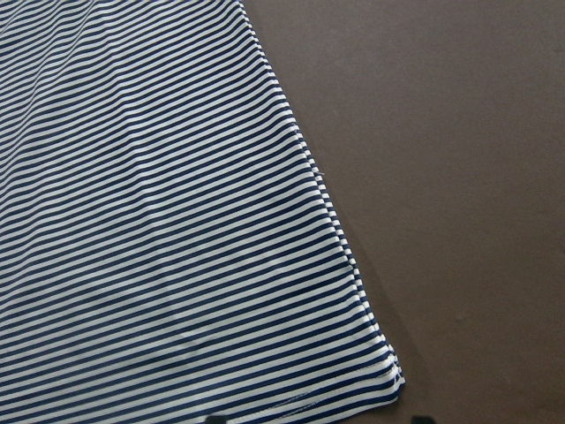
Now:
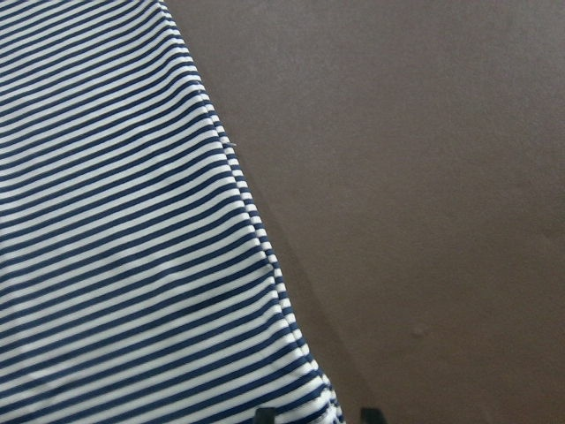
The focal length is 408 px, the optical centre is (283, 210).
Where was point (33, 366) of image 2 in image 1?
[182, 328]
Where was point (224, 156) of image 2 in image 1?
[315, 183]
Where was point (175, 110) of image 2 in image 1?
[277, 145]
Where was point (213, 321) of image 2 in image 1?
[308, 304]
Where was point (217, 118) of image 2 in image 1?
[309, 152]
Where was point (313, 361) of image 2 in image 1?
[382, 335]
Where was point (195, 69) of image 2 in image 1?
[291, 111]
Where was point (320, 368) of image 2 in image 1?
[386, 340]
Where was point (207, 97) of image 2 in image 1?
[300, 135]
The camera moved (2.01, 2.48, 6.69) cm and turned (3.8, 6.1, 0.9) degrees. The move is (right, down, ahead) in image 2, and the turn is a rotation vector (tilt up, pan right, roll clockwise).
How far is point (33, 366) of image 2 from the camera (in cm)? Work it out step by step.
In image 1: (182, 328)
Lens distortion: small
Without the rotation = (182, 328) rotated by (-3.8, -6.1, -0.9) degrees = (134, 364)
Disparity in x = 134 − 33 = 101 px
Pixels from centre = 134 − 283 = -149 px
Depth = (focal length × move right − pixels from centre × move ahead) / disparity = (408 × 2.01 − (-149) × 6.69) / 101 = (820.08 − (-996.81)) / 101 = 1816.89 / 101 = 18.0 cm
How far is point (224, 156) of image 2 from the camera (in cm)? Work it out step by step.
In image 1: (315, 183)
Lens distortion: small
Without the rotation = (315, 183) rotated by (-3.8, -6.1, -0.9) degrees = (271, 210)
Disparity in y = 210 − 156 = 54 px
Pixels from centre = 210 − 210 = 0 px
Depth = (focal length × move down − pixels from centre × move ahead) / disparity = (408 × 2.48 − 0 × 6.69) / 54 = (1011.84 − 0) / 54 = 1011.84 / 54 = 18.7 cm
